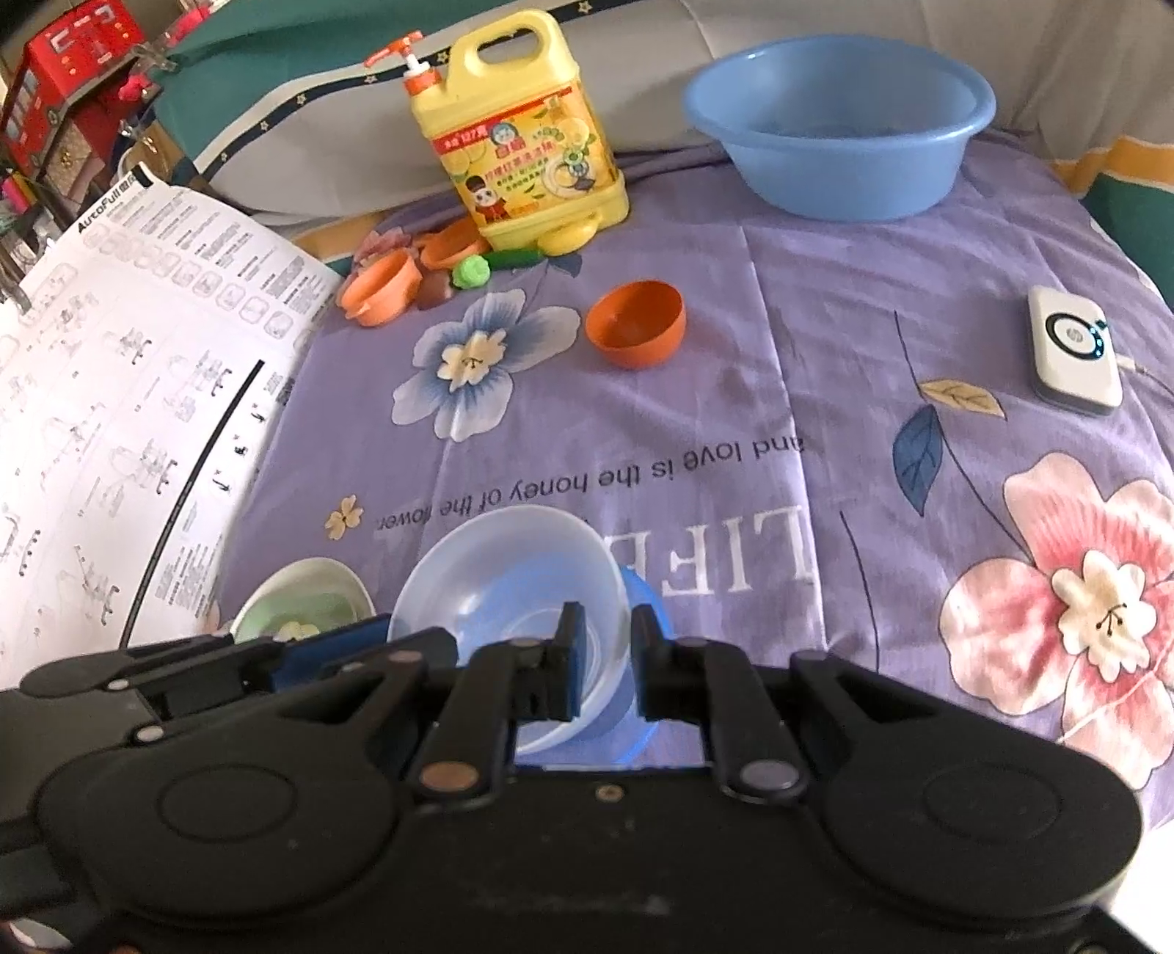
(1) Which way does the small orange bowl near (633, 326) have to go in the picture to reach the yellow detergent jug near (515, 133)? Up or down? Answer in JSON.
Solution: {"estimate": "up"}
(2) Hey, can you tell me if the small orange bowl near (633, 326) is wider than 9.1 cm? Answer in JSON.
Solution: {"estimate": false}
